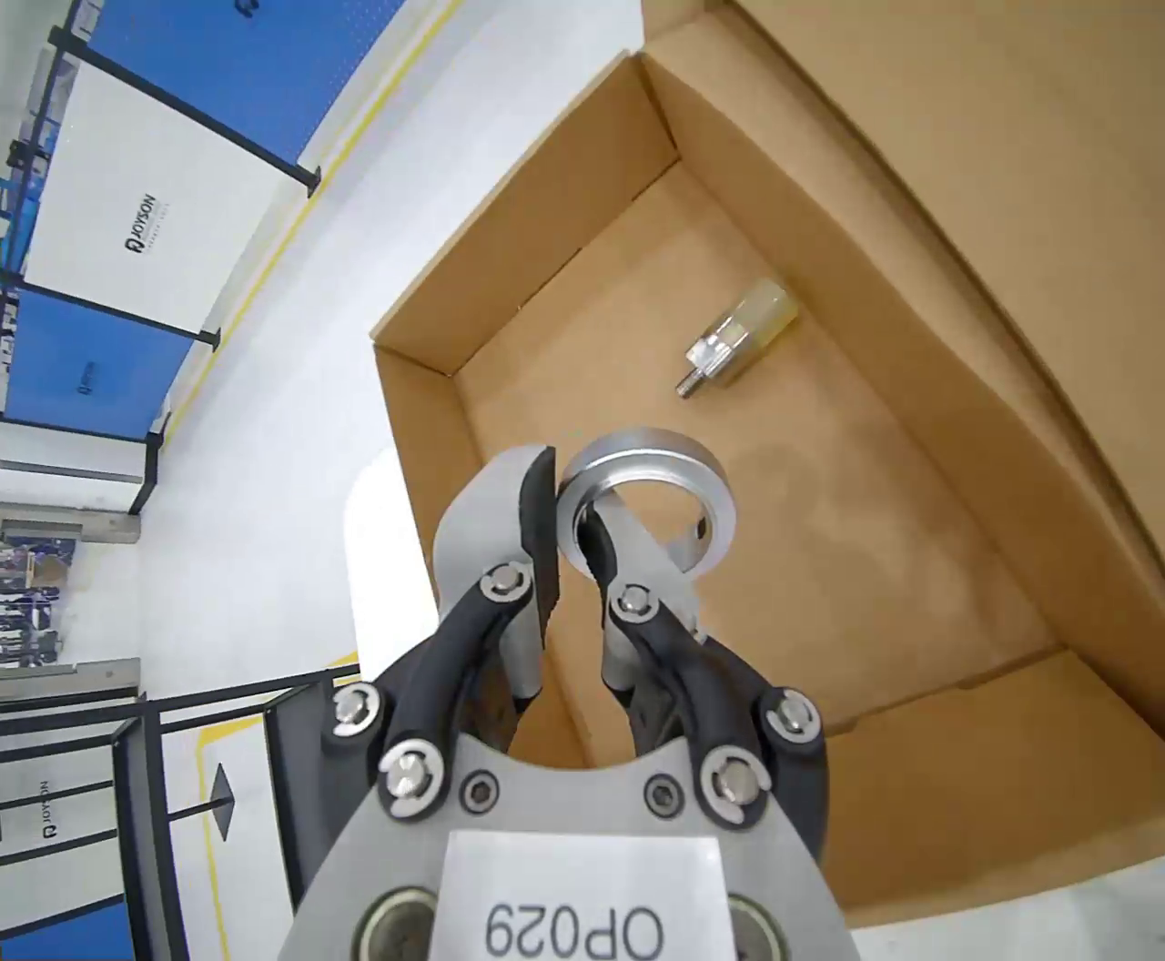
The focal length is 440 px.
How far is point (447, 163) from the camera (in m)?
1.590
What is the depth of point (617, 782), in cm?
6.0
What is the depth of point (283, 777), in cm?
102.6
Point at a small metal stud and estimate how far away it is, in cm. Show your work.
Position in the image: (739, 337)
Edge pixels: (713, 322), (750, 362)
Apparent size = √((750 − 713)² + (362 − 322)²) = 54 px
Physical size ≈ 2.4 cm
Depth = focal length × physical size / apparent size = 440 × 2.4 / 54 = 19.6 cm
